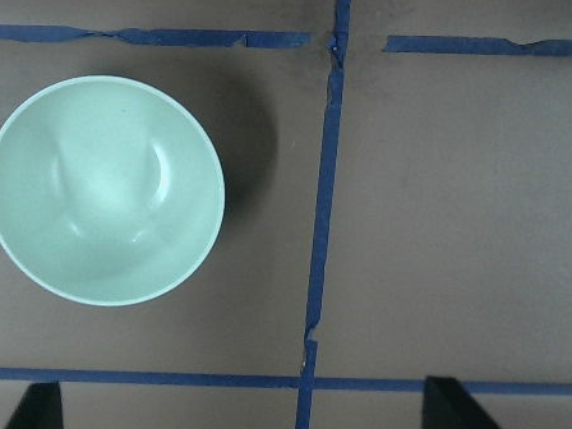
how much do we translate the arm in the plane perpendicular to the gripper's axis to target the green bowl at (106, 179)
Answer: left by 2.8 inches, up by 1.5 inches
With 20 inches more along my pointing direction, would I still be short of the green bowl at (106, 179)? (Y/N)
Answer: N
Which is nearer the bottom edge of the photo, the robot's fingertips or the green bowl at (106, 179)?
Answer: the robot's fingertips
